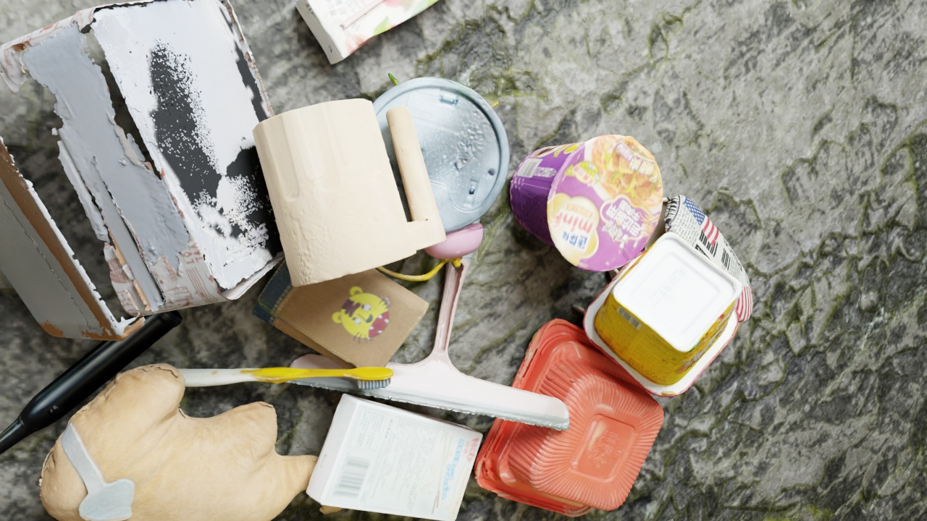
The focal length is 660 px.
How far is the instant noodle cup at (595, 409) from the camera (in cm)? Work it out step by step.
Edges: (578, 326), (499, 496)
Physical size ≈ 18.3 cm
Size in the image = √((578 - 499)² + (496 - 326)²) = 187 px
Distance from the camera = focal length × physical size / size in the image = 660 × 18.3 / 187 = 64.6 cm
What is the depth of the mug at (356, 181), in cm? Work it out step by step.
Edges: (327, 101), (371, 269)
Physical size ≈ 11.6 cm
Size in the image = √((371 - 327)² + (269 - 101)²) = 174 px
Distance from the camera = focal length × physical size / size in the image = 660 × 11.6 / 174 = 44.0 cm
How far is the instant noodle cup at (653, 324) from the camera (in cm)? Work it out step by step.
Edges: (716, 263), (622, 367)
Physical size ≈ 12.2 cm
Size in the image = √((716 - 622)² + (367 - 263)²) = 140 px
Distance from the camera = focal length × physical size / size in the image = 660 × 12.2 / 140 = 57.5 cm
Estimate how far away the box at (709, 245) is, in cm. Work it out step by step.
Edges: (664, 199), (752, 305)
Physical size ≈ 13.9 cm
Size in the image = √((752 - 664)² + (305 - 199)²) = 138 px
Distance from the camera = focal length × physical size / size in the image = 660 × 13.9 / 138 = 66.5 cm
